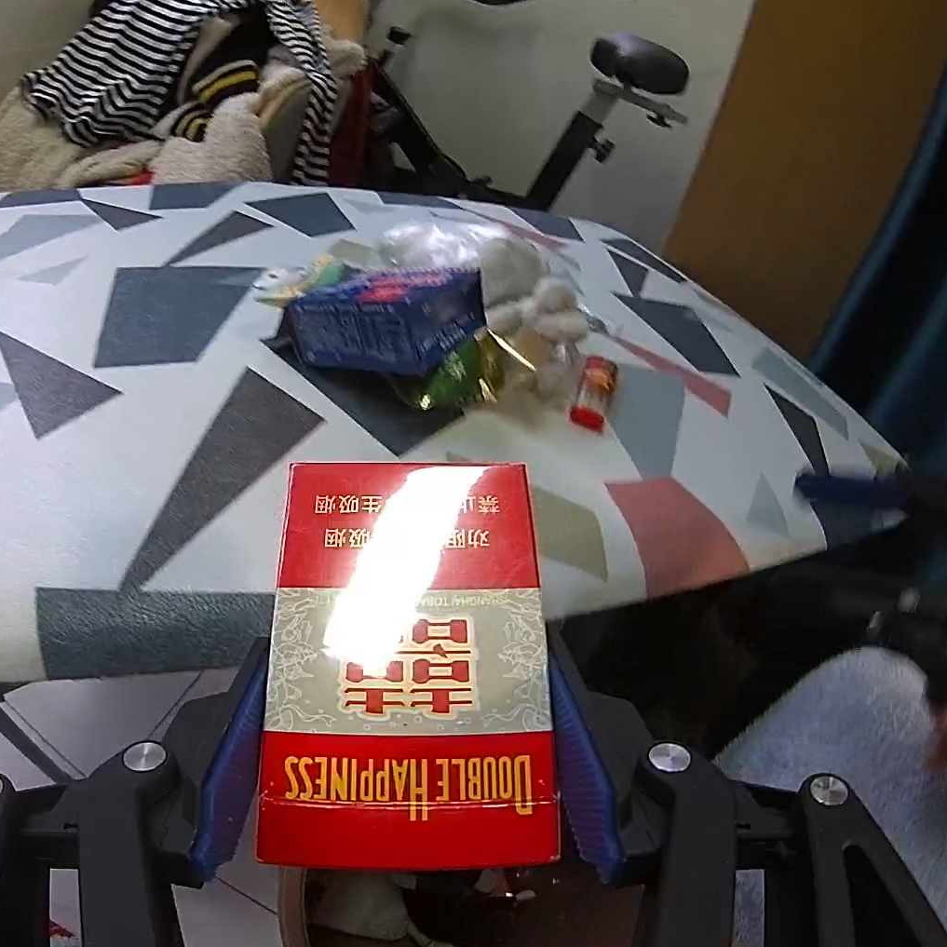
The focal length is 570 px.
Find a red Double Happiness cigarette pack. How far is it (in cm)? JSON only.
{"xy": [410, 714], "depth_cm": 10.0}
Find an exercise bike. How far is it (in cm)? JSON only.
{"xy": [632, 71], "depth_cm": 78.0}
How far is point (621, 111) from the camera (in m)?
1.065
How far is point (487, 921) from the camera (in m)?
0.412
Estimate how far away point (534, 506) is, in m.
0.276
